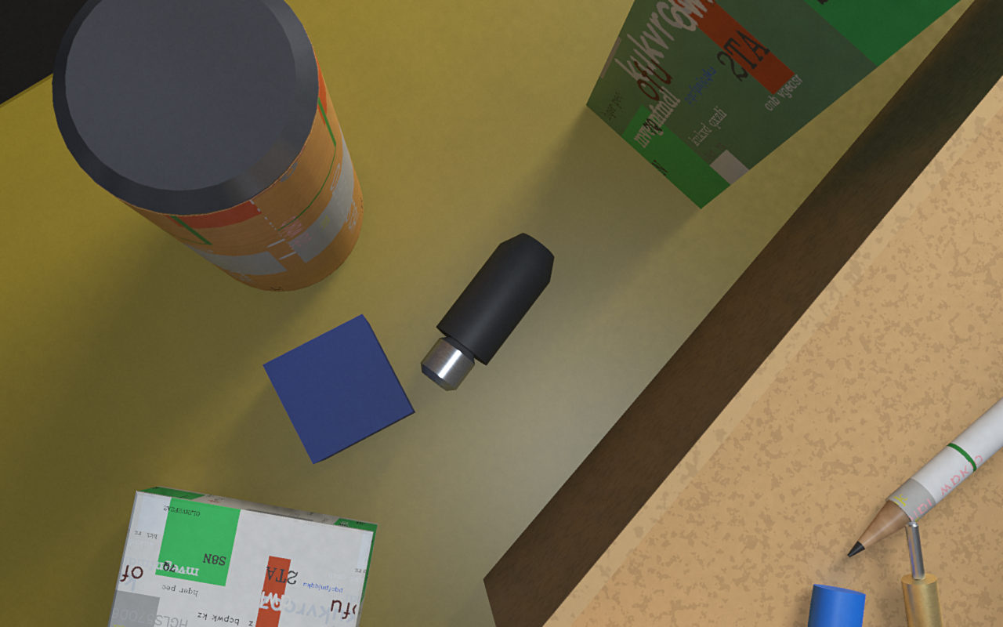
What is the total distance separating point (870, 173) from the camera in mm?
282

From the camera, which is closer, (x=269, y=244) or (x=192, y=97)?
(x=192, y=97)

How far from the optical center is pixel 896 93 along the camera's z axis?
354 mm

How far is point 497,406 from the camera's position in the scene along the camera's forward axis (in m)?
0.337

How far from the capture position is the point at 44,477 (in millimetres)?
327

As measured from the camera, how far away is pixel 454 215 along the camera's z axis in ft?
1.124

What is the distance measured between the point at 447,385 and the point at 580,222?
0.071 m

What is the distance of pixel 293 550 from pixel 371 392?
5.1 centimetres

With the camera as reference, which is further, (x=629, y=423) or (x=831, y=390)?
(x=831, y=390)

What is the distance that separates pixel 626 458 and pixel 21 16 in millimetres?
609

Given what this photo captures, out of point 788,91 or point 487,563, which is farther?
point 487,563

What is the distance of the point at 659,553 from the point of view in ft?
1.091

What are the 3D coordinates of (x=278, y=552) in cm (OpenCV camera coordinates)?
(-6.5, 6.9, 30.2)

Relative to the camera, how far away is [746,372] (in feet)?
0.749

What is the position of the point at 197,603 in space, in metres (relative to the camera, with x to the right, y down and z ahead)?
(-0.087, 0.083, 0.299)

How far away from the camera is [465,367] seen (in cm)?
32.3

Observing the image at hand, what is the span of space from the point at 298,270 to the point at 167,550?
8.9 cm
